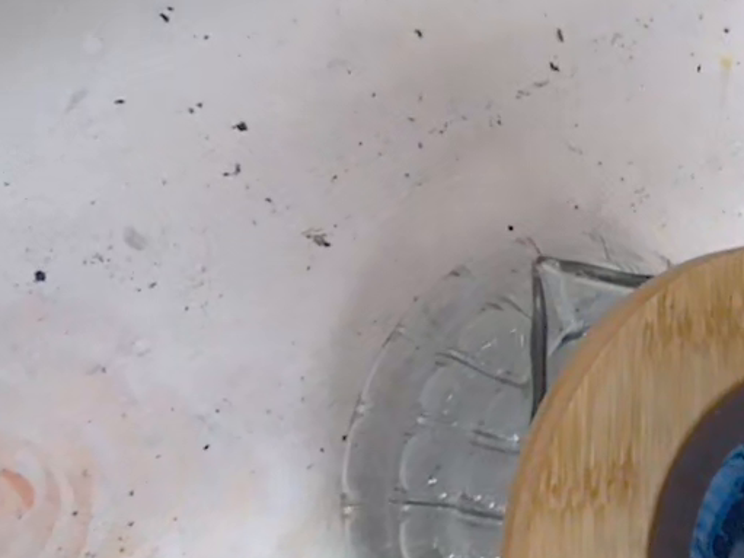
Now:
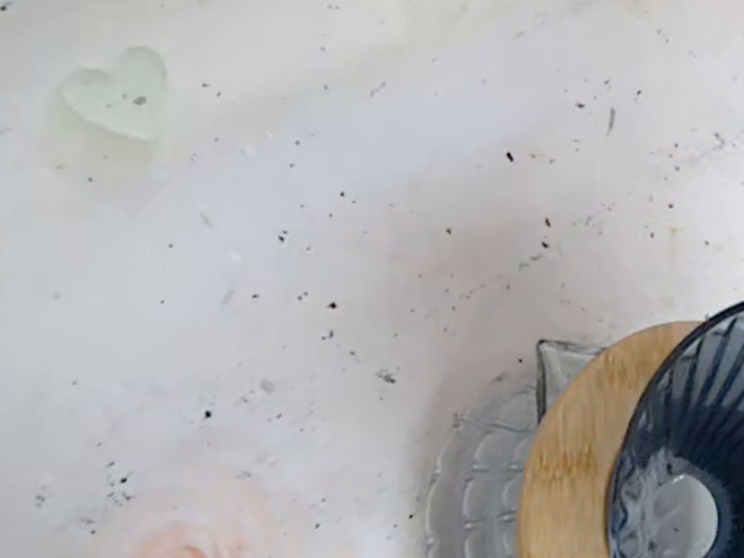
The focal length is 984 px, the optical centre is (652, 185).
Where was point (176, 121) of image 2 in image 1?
out of view
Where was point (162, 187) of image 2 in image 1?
out of view
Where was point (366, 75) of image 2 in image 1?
out of view
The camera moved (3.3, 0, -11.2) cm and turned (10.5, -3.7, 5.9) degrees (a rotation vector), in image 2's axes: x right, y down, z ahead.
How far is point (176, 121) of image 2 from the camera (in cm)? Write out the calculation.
Same point in image 1: out of view, so can't triangulate
Estimated depth ≈ 35.2 cm
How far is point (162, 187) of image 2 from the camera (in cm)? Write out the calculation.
Same point in image 1: out of view, so can't triangulate
Estimated depth ≈ 34.4 cm
